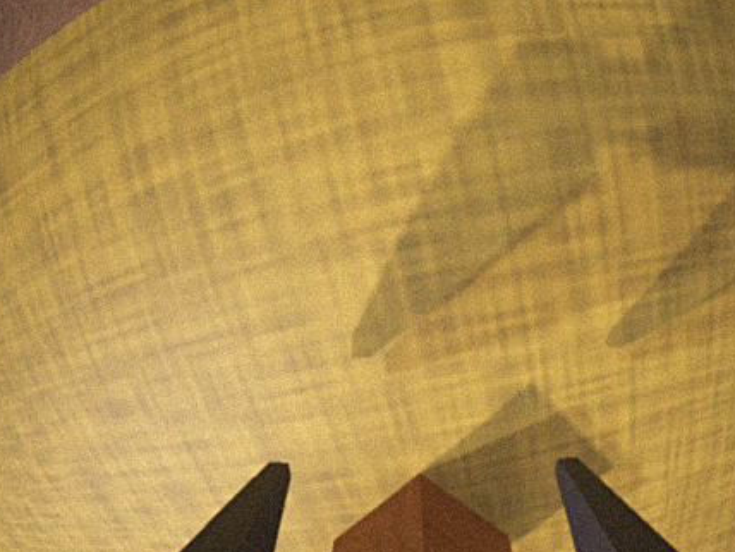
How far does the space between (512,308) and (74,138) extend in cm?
14.5

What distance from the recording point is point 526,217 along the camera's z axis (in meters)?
0.11

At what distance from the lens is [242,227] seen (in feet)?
0.39

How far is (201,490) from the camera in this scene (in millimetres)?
140

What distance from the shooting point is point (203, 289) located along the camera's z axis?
0.12 m

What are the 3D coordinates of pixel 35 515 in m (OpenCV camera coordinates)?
(-0.178, 0.111, 0.158)

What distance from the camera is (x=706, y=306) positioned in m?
0.11

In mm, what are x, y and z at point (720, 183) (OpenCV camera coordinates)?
(104, -33, 100)

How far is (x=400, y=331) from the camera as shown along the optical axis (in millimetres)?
120

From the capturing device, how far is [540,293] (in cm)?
11.4

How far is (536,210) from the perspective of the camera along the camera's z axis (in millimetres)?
109

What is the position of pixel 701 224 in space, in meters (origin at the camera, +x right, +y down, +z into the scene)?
(0.098, -0.019, 0.104)

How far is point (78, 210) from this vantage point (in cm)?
12.1
